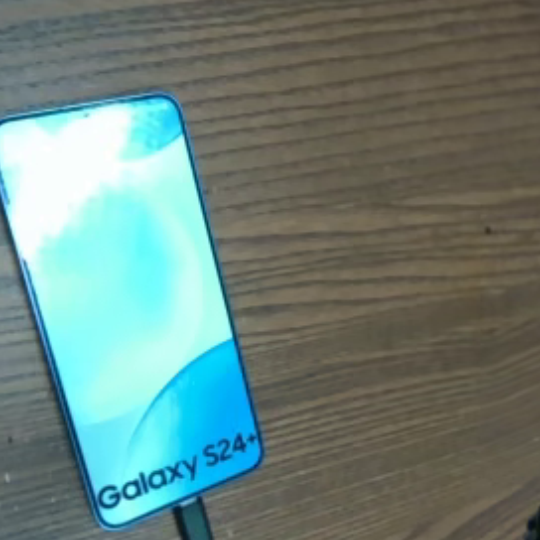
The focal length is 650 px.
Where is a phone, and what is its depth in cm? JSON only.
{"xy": [92, 159], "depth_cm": 24.0}
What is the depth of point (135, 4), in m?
0.25
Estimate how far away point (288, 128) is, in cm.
28.6
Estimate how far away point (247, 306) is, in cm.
28.0
